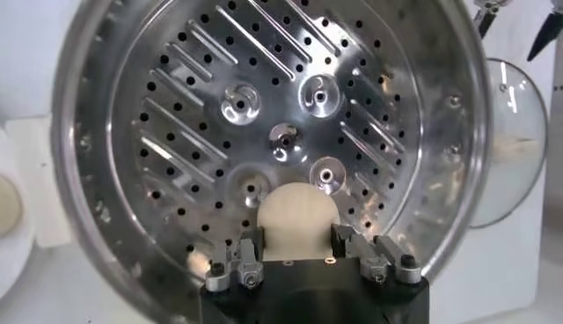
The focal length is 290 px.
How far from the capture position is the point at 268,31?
0.786ft

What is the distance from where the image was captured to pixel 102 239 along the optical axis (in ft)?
0.559

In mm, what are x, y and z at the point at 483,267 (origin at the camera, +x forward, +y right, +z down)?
(533, 371, 185)

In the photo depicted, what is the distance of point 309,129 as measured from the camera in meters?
0.259

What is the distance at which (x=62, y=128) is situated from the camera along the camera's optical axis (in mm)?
158

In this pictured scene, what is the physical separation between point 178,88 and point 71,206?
11.4cm

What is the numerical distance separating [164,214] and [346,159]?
0.550 ft

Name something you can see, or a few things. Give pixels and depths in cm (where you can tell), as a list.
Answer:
- baozi (297, 220)
- tray (264, 114): 25.0 cm

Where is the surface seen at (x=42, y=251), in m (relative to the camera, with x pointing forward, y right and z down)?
(0.359, -0.302, 0.105)

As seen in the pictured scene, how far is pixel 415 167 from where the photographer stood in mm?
286

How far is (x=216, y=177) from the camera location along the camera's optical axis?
25.0 cm

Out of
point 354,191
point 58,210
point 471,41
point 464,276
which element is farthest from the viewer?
point 464,276

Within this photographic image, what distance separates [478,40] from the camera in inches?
8.25

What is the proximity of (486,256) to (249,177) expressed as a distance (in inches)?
20.18

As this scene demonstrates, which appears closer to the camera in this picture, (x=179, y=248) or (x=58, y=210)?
(x=58, y=210)

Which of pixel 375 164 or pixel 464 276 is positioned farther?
pixel 464 276

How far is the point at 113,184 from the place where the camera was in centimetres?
21.3

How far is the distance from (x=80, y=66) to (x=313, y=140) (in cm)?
17.6
